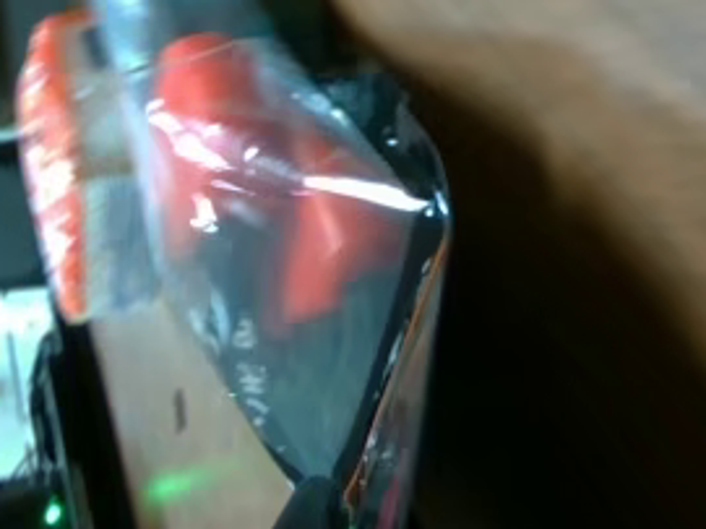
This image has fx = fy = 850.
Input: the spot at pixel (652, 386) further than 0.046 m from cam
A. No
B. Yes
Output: B. Yes
